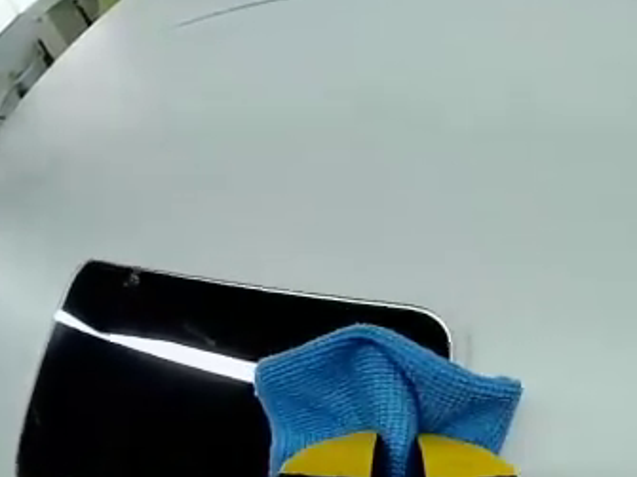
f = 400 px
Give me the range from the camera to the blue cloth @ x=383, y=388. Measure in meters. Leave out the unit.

0.103

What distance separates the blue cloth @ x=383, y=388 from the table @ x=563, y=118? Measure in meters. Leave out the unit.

0.176

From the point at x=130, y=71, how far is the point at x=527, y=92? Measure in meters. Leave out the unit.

0.391

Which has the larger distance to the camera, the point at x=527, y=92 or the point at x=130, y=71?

point at x=130, y=71

